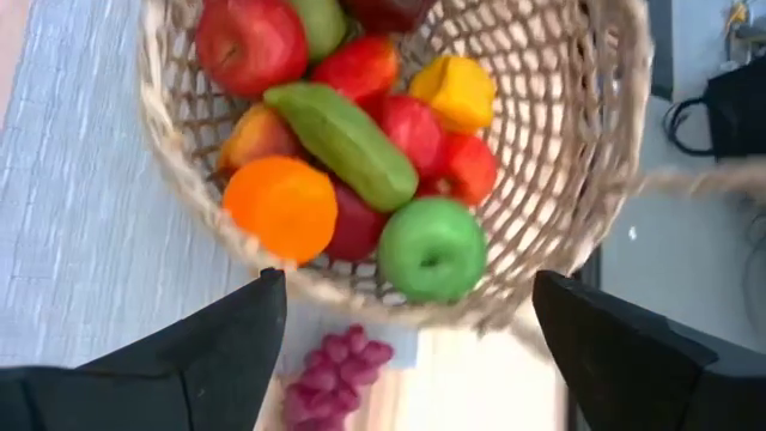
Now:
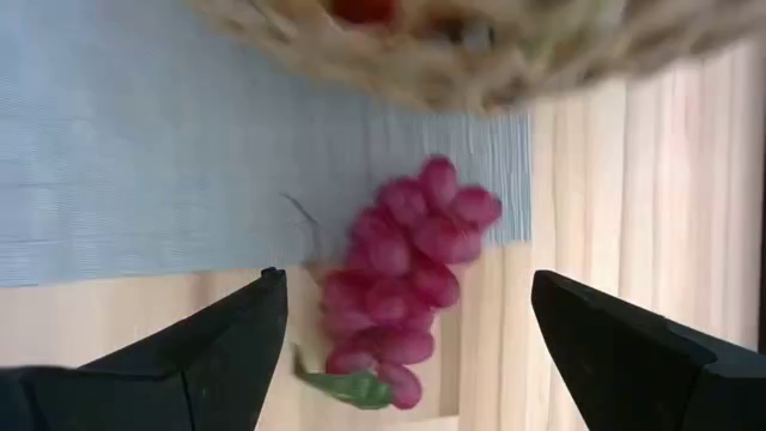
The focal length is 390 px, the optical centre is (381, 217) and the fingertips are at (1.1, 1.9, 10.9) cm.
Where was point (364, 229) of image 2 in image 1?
[313, 366]
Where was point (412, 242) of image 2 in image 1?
[339, 372]
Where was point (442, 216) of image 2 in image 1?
[356, 359]
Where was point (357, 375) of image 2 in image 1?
out of view
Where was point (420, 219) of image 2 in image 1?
[344, 360]
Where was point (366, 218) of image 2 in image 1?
[314, 355]
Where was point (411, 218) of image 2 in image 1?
[339, 359]
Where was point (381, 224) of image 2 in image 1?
[322, 363]
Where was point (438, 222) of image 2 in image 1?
[354, 362]
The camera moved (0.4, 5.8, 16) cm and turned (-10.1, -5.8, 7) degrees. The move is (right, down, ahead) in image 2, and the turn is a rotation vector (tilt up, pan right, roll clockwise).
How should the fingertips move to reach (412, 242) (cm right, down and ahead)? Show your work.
In image 1: (339, 372)
Lens distortion: small
Corrected for the turn = (339, 372) rotated by (10.1, 5.8, -7) degrees = (394, 298)
Shift in y = 298 - 242 = 56 px
Pixels from centre = 298 - 217 = 81 px
Depth = (focal length * move down - pixels from centre * move ahead) / shift = (390 * 5.8 - 81 * 16) / 56 = (2262 - 1296) / 56 = 966 / 56 = 17.2 cm
Right of the camera = (x - centre x) * depth / focal length = (412 - 381) * 17.2 / 390 = 1.4 cm
Down from the camera = (y - centre y) * depth / focal length = (242 - 217) * 17.2 / 390 = 1.1 cm
From the fingertips = (right, down, depth) - fingertips = (1.4, 1.1, 17.2) - (1.1, 1.9, 10.9) = (0.3, -0.8, 6.3) cm
If I closed now, would that point be between the fingertips? no
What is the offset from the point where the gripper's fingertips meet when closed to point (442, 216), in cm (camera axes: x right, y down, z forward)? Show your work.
In image 1: (356, 359)
Lens distortion: small
Corrected for the turn = (356, 359) rotated by (10.1, 5.8, -7) degrees = (408, 285)
Shift in y = 285 - 216 = 69 px
Pixels from centre = 285 - 217 = 68 px
Depth = (focal length * move down - pixels from centre * move ahead) / shift = (390 * 5.8 - 68 * 16) / 69 = (2262 - 1088) / 69 = 1174 / 69 = 17.0 cm
Right of the camera = (x - centre x) * depth / focal length = (442 - 381) * 17.0 / 390 = 2.7 cm
Down from the camera = (y - centre y) * depth / focal length = (216 - 217) * 17.0 / 390 = 0.0 cm
From the fingertips = (right, down, depth) - fingertips = (2.7, 0.0, 17.0) - (1.1, 1.9, 10.9) = (1.6, -1.9, 6.1) cm
If I closed now, would that point be between the fingertips? no
